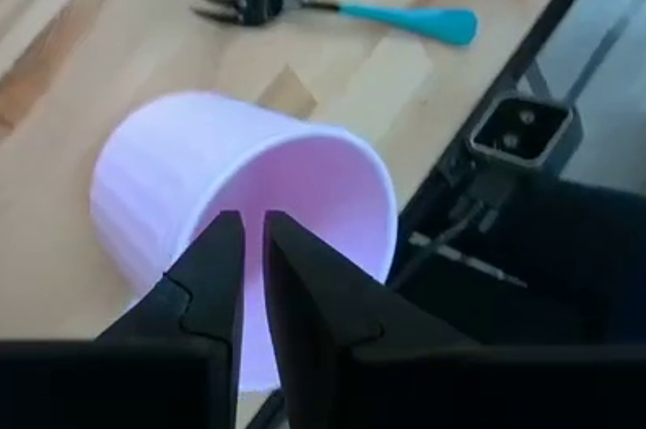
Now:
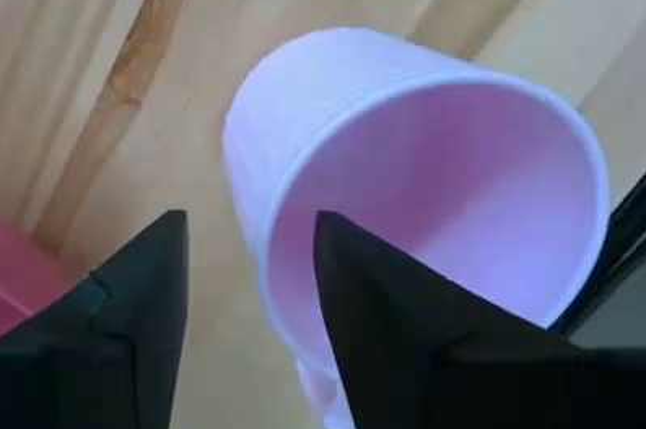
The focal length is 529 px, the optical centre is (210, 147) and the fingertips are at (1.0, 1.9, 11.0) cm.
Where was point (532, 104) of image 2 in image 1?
[360, 158]
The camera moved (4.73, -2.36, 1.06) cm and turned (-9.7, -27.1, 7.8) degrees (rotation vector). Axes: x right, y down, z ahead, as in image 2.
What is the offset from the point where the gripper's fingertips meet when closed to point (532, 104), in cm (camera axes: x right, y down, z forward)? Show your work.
Match in image 1: (360, 158)
Lens distortion: small
Corrected for the turn = (360, 158) rotated by (9.7, 27.1, -7.8) degrees = (701, 6)
Parallax in x = 701 - 532 = 169 px
Pixels from centre = 701 - 210 = 491 px
Depth = (focal length * move right - pixels from centre * move ahead) / parallax = (529 * 4.73 - 491 * 1.06) / 169 = (2502.17 - 520.46) / 169 = 1981.71 / 169 = 11.7 cm
Right of the camera = (x - centre x) * depth / focal length = (532 - 210) * 11.7 / 529 = 7.1 cm
Down from the camera = (y - centre y) * depth / focal length = (104 - 147) * 11.7 / 529 = -1.0 cm
From the fingertips = (right, down, depth) - fingertips = (7.1, -1.0, 11.7) - (1.0, 1.9, 11.0) = (6.1, -2.9, 0.7) cm
Between the fingers? no
